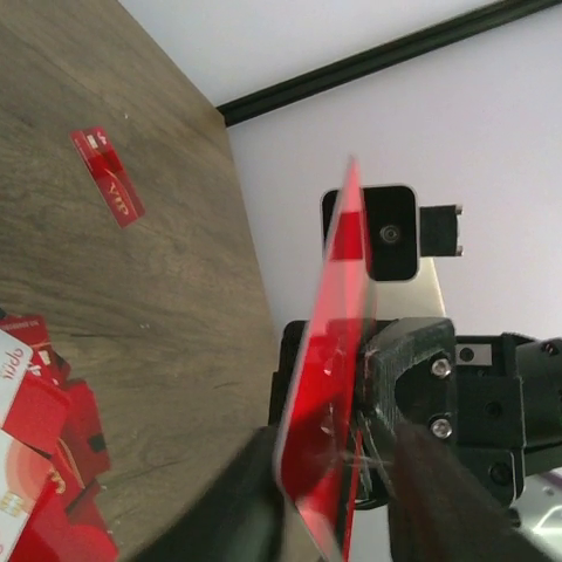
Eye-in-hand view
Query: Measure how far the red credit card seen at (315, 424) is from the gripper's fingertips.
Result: 18 millimetres.
